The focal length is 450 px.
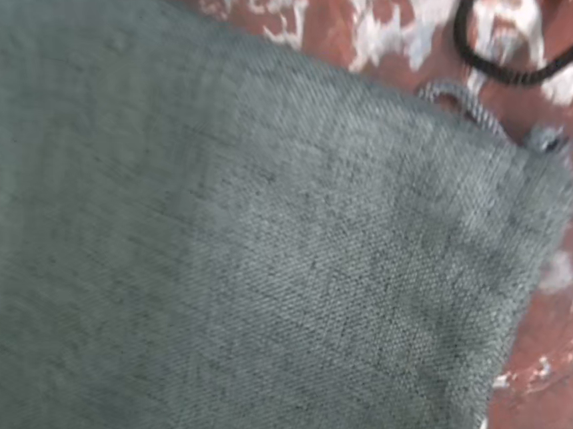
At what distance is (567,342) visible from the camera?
0.324ft

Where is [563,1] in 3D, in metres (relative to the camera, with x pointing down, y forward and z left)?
(-0.049, 0.098, -0.067)

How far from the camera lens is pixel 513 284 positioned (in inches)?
3.58

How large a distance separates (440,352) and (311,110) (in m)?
0.07

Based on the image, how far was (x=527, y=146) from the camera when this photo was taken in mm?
102

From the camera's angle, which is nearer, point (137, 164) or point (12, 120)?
point (137, 164)

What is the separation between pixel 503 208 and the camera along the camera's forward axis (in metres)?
0.09

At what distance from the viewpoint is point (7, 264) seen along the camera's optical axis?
0.548ft

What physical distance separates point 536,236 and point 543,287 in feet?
0.07

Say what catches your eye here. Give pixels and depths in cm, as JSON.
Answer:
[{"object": "grey pouch", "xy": [113, 259], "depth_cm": 14.9}]

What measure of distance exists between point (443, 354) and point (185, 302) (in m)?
0.08

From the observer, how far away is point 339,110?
112 millimetres

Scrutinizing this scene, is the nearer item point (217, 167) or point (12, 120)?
point (217, 167)

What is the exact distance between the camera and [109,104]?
0.468 ft

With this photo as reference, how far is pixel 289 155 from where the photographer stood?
0.12 metres

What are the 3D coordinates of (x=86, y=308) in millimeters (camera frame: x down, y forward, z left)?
(27, 155, 57)

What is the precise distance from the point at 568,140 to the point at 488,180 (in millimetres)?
26

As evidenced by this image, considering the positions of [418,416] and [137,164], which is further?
[137,164]
